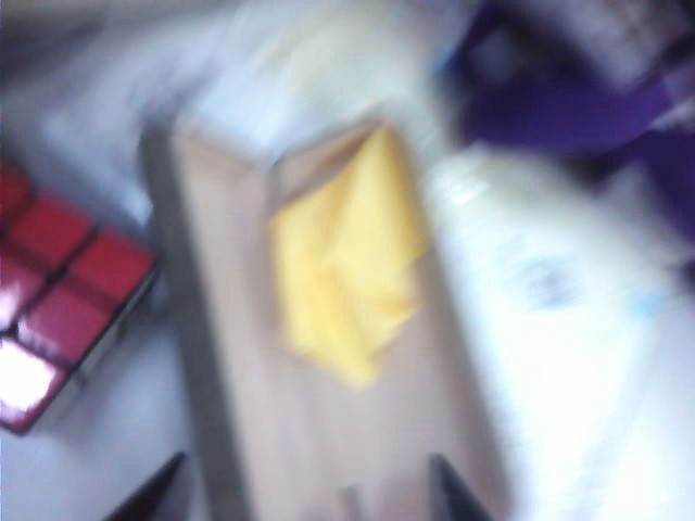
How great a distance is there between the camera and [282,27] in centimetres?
25.1

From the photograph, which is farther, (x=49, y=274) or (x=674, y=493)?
(x=674, y=493)

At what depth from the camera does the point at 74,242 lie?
5.47 inches

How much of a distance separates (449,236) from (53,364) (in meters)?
0.18

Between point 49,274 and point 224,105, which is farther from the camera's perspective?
point 224,105

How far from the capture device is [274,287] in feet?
0.69

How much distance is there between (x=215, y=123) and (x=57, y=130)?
2.44 inches

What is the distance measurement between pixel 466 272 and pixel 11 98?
210 mm

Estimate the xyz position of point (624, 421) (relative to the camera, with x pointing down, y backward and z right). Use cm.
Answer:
(8.7, -26.8, 14.5)

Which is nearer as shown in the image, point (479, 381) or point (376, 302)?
point (376, 302)

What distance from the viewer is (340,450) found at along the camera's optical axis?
0.20m

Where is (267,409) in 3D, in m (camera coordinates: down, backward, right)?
(0.059, -0.197, -0.036)

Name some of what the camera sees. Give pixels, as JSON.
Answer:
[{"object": "case", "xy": [234, 327]}]

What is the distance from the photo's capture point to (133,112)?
8.25 inches

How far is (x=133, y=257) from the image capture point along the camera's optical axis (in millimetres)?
144

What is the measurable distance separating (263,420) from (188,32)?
178 mm

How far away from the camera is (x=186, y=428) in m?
0.19

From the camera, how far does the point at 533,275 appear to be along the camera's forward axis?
0.26 m
